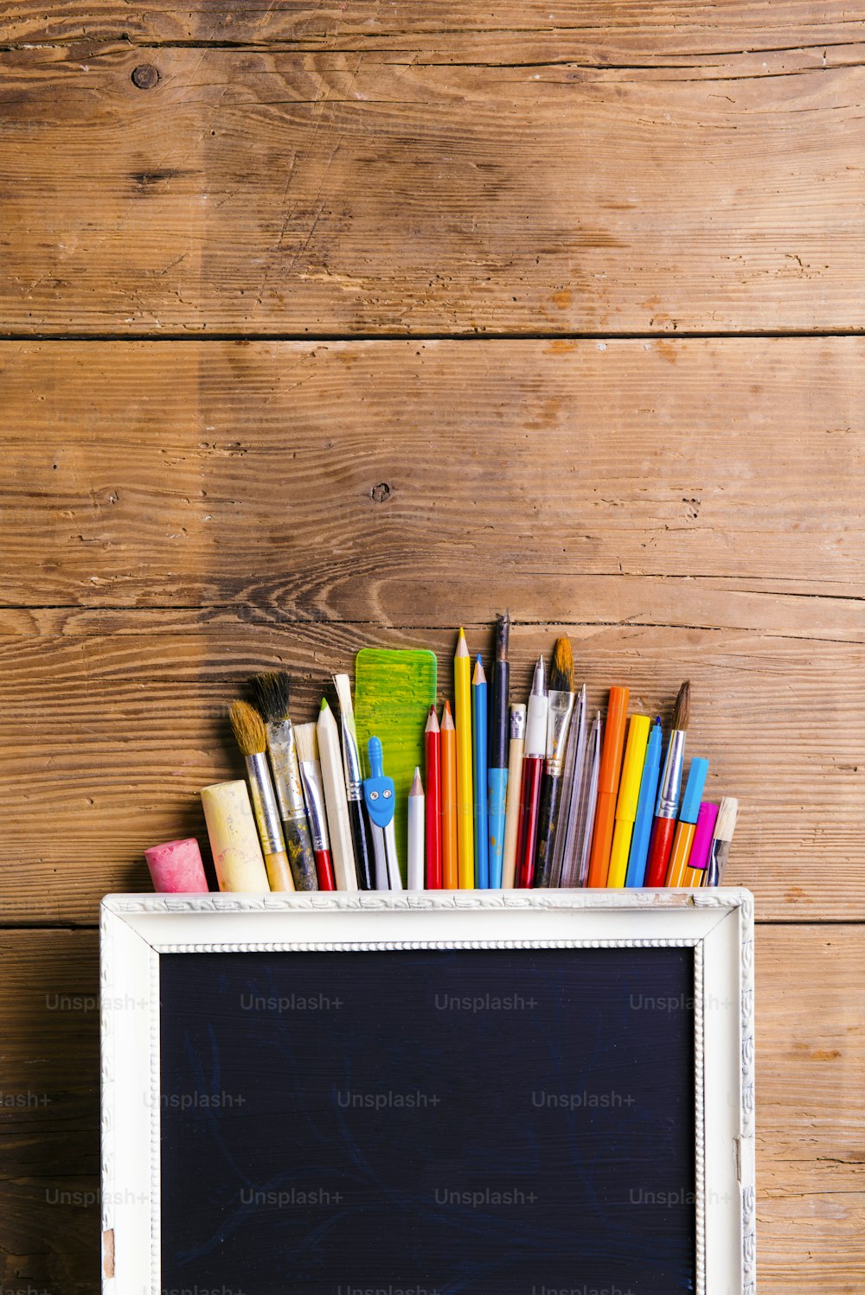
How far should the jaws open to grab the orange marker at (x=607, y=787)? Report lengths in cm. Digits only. 0.8
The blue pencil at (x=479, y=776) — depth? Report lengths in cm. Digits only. 45.8
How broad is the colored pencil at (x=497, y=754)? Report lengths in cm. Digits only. 0.6
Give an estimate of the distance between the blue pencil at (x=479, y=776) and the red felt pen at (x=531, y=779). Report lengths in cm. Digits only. 2.2
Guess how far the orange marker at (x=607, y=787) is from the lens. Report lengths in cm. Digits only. 45.8
